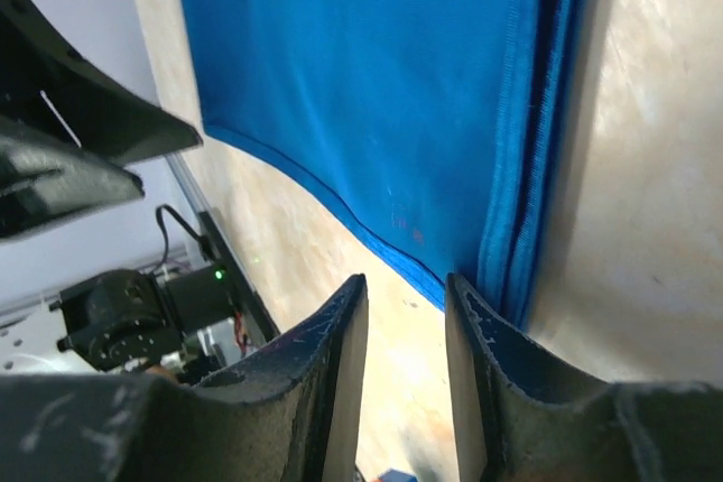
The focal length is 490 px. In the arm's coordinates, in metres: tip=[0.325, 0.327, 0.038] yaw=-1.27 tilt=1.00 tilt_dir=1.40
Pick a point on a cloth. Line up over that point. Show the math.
Cloth: pixel (381, 51)
Where the gripper would land: (446, 267)
Gap right in the image ≈ -0.032 m
Gap up in the image ≈ 0.063 m
Image right, in the arm's axes = (cos(yaw), sin(yaw)) = (cos(-1.27), sin(-1.27)) = (0.296, -0.955)
Image up, in the arm's axes = (-sin(yaw), cos(yaw)) = (0.955, 0.296)
Move = gap right · image right + gap up · image up = -0.032 · (0.296, -0.955) + 0.063 · (0.955, 0.296) = (0.051, 0.049) m
Target = tip + move = (0.325, 0.327) + (0.051, 0.049) = (0.376, 0.376) m
Length of the move = √(0.051² + 0.049²) = 0.071 m
Lined up to begin with (within 0.02 m)? 0.071 ≥ 0.02, so no
